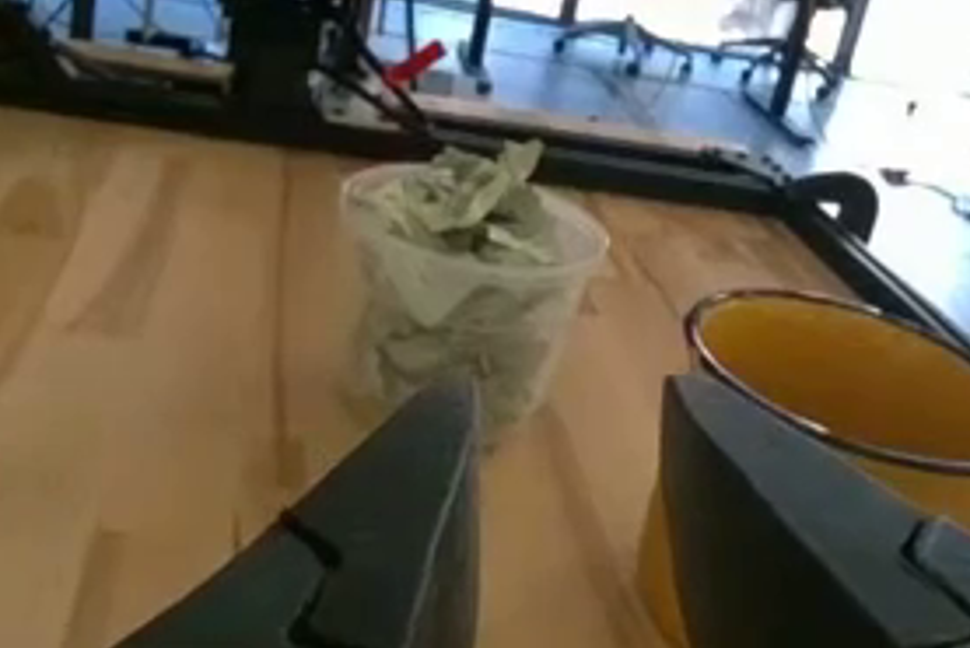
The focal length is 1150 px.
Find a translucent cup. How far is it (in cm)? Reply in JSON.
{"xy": [474, 316], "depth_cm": 41.6}
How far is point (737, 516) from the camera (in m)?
0.082
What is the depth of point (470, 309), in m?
0.415
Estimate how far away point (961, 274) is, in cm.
340.9
